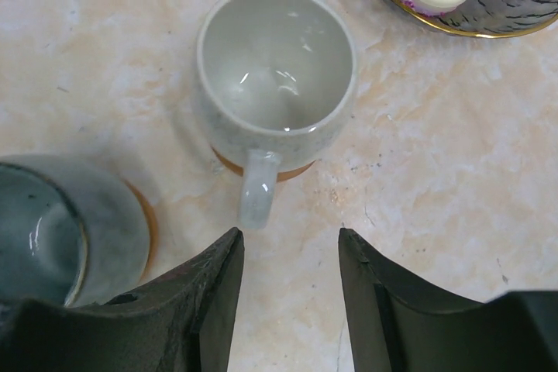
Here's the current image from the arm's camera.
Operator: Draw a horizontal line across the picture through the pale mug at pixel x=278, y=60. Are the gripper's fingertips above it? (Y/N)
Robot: N.
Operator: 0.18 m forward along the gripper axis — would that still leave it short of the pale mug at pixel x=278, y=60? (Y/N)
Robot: N
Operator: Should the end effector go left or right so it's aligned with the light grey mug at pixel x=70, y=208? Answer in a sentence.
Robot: In this image, the light grey mug at pixel x=70, y=208 sits on the gripper's left.
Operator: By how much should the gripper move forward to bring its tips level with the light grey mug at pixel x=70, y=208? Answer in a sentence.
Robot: The axial distance from the jaws to the light grey mug at pixel x=70, y=208 is 0.5 cm.
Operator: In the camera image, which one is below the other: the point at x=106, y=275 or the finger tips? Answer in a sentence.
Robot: In the camera image, the point at x=106, y=275 is below the finger tips.
